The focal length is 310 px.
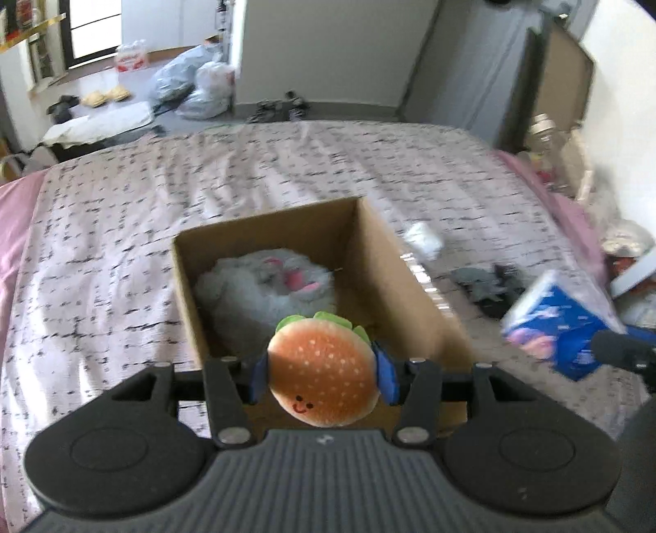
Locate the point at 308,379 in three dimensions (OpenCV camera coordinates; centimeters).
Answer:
(-0.6, 4.4, 12.3)

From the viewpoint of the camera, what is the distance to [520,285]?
0.318 m

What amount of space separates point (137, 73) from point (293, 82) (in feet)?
4.151

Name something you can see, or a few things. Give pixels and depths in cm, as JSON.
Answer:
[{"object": "cardboard box", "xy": [381, 263], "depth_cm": 24.4}, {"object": "burger plush", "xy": [322, 369], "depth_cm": 12.3}, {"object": "fluffy grey plush", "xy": [262, 287], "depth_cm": 20.7}]

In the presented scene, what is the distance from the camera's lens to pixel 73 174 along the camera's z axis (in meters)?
0.328

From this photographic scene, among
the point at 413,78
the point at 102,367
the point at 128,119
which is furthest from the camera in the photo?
the point at 413,78

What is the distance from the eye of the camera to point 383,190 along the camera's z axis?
1.372ft

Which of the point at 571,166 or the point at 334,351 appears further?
the point at 571,166

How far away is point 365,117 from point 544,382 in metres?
1.549

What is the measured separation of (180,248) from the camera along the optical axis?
0.650ft

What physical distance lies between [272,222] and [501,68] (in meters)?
1.288

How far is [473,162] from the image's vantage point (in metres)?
0.513

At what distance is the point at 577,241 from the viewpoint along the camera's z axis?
0.477 meters

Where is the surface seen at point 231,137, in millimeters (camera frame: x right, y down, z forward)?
(-142, -209, 420)

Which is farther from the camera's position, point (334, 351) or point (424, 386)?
point (334, 351)

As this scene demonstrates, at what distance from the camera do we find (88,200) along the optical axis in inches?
12.44

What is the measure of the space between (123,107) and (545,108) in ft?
6.054

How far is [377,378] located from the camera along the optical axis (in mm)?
123
